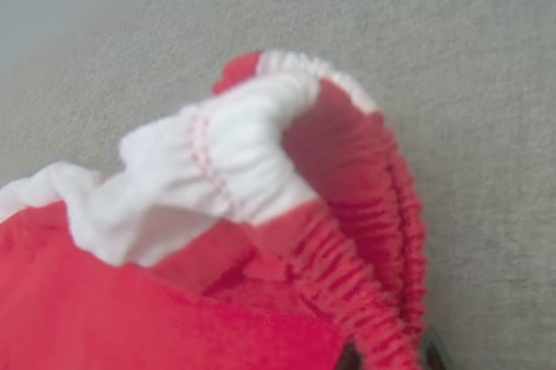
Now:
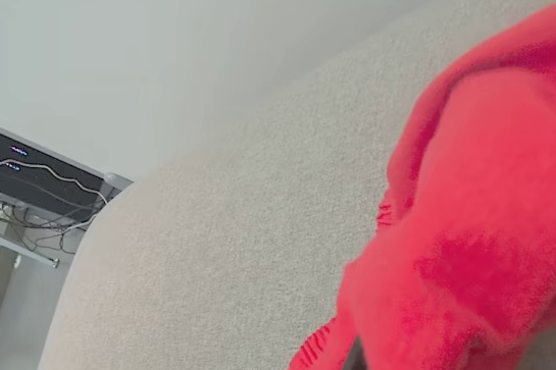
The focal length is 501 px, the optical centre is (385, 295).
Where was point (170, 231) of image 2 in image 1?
[23, 131]
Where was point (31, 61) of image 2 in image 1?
out of view
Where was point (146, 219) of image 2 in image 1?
out of view
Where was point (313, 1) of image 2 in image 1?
out of view
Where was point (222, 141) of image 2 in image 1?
[106, 0]
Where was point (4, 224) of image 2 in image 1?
out of view
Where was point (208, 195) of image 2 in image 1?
[78, 74]
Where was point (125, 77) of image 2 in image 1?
out of view
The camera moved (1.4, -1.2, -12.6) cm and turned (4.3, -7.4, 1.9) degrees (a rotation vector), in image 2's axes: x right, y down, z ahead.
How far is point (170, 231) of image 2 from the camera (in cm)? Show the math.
In image 1: (23, 131)
Lens distortion: too large to triangulate
Depth ≈ 46.9 cm
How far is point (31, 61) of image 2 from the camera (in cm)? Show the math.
In image 1: out of view, so can't triangulate
Depth ≈ 76.5 cm
